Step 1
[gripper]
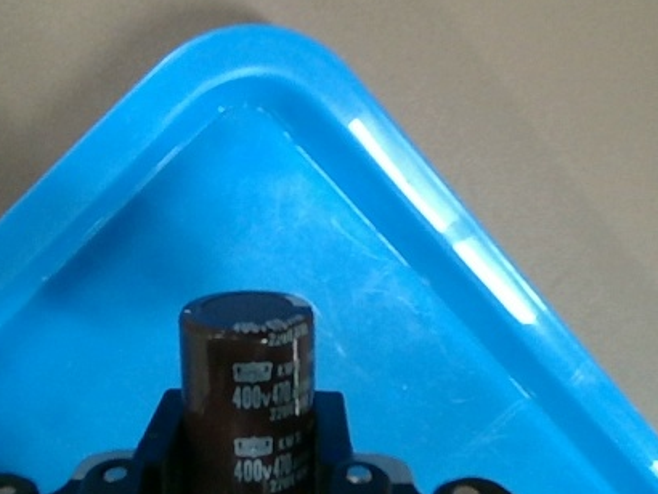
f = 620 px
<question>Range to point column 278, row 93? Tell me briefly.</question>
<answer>Point column 278, row 93 sits 17.5 cm from the camera.</answer>
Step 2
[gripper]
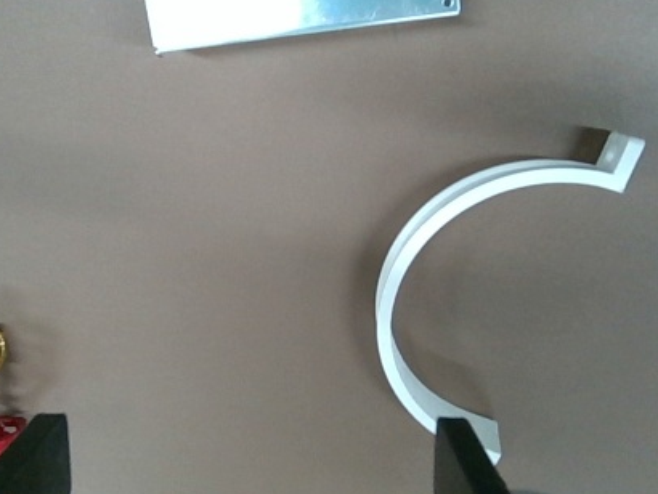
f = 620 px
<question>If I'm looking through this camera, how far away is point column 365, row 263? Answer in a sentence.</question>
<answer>The z-distance from the camera to point column 365, row 263 is 33.5 cm.</answer>
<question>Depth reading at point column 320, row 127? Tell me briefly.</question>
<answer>Point column 320, row 127 is at a depth of 30.8 cm.</answer>
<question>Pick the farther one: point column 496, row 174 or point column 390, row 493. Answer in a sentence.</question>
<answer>In terms of distance to the camera, between point column 496, row 174 and point column 390, row 493 the larger belongs to point column 390, row 493.</answer>
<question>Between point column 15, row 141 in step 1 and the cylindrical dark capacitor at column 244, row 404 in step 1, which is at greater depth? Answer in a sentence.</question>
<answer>Comparing the cylindrical dark capacitor at column 244, row 404 in step 1 and point column 15, row 141 in step 1, the more distant object is point column 15, row 141 in step 1.</answer>
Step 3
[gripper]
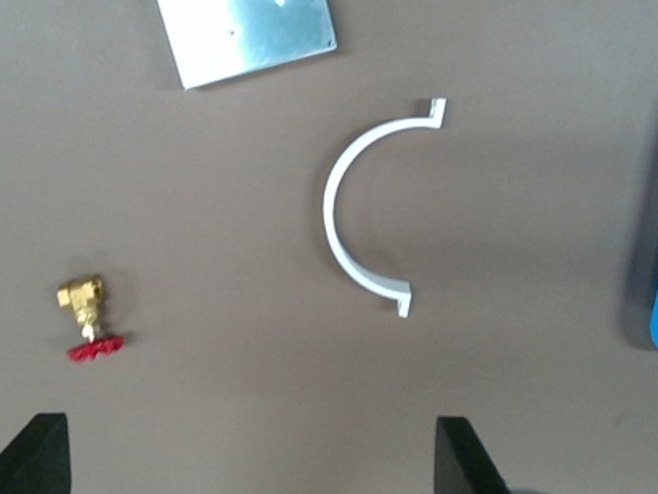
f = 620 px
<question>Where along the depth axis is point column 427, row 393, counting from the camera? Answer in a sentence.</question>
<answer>In camera coordinates, point column 427, row 393 has a depth of 63.5 cm.</answer>
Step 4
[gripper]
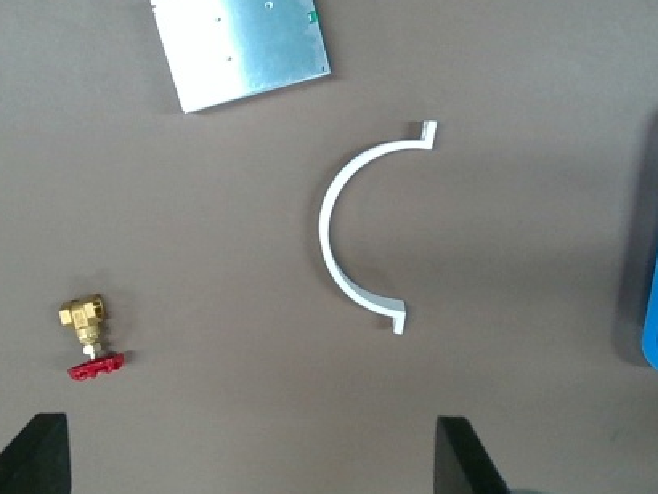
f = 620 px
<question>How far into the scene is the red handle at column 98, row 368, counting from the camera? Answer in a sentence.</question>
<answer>The z-distance from the camera to the red handle at column 98, row 368 is 57.5 cm.</answer>
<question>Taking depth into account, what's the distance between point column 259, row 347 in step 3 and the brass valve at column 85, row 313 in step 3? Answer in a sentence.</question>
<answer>The straight-line distance between point column 259, row 347 in step 3 and the brass valve at column 85, row 313 in step 3 is 16.6 cm.</answer>
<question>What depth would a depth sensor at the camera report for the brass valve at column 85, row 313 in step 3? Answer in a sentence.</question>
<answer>Along the camera's viewing axis, the brass valve at column 85, row 313 in step 3 is 56.3 cm out.</answer>
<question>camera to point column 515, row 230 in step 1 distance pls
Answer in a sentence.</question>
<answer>From where the picture was taken, point column 515, row 230 in step 1 is about 23.3 cm away.</answer>
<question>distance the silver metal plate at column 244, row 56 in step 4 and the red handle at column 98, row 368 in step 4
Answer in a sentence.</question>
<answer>distance from the silver metal plate at column 244, row 56 in step 4 to the red handle at column 98, row 368 in step 4 is roughly 31.6 cm</answer>
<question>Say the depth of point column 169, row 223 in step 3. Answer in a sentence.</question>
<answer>The z-distance from the camera to point column 169, row 223 in step 3 is 56.9 cm.</answer>
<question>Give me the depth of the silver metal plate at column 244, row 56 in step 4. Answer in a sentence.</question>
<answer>From the lens, the silver metal plate at column 244, row 56 in step 4 is about 51.3 cm away.</answer>
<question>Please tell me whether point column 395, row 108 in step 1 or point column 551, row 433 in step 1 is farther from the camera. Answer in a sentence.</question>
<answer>Of point column 395, row 108 in step 1 and point column 551, row 433 in step 1, the camera is farther from point column 551, row 433 in step 1.</answer>
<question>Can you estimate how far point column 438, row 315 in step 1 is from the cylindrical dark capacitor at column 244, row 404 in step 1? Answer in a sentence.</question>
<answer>Measured point to point, the cylindrical dark capacitor at column 244, row 404 in step 1 and point column 438, row 315 in step 1 are 12.0 cm apart.</answer>
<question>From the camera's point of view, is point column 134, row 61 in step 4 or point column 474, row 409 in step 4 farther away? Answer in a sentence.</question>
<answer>Looking at point column 474, row 409 in step 4 and point column 134, row 61 in step 4, the one further back is point column 474, row 409 in step 4.</answer>
